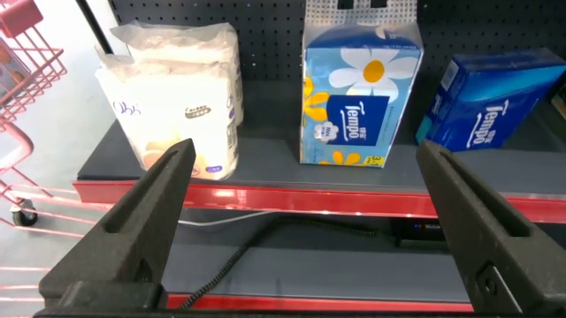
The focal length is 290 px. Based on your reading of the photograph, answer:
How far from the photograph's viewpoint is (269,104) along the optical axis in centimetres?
57.0

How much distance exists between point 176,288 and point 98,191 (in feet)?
1.256

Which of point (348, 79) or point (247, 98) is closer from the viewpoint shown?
point (348, 79)

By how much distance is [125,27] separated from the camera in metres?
0.418

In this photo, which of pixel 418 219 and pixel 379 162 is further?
pixel 418 219

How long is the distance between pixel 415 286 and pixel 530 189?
1.272ft

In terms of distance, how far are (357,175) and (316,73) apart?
18.1cm

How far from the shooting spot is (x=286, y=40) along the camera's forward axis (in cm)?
56.4

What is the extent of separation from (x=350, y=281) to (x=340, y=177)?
0.403 m

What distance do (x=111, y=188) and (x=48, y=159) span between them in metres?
1.020

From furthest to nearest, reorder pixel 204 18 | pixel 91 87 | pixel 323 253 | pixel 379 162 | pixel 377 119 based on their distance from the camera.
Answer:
pixel 91 87, pixel 323 253, pixel 204 18, pixel 379 162, pixel 377 119

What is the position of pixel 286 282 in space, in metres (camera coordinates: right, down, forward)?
(0.008, 0.306, 0.736)

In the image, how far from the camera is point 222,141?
16.06 inches

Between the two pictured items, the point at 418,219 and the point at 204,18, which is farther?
the point at 418,219

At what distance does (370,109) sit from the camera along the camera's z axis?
0.384m

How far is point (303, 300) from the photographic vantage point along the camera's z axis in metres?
0.708

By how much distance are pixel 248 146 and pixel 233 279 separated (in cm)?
41.2

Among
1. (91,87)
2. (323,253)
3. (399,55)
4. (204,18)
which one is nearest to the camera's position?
(399,55)

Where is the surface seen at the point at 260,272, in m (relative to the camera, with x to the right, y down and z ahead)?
(-0.060, 0.288, 0.753)

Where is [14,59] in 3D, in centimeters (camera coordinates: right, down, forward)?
(-39.4, -14.8, 42.9)

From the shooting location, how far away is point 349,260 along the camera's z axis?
0.769m

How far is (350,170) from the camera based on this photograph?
1.515 feet

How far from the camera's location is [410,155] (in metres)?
0.484
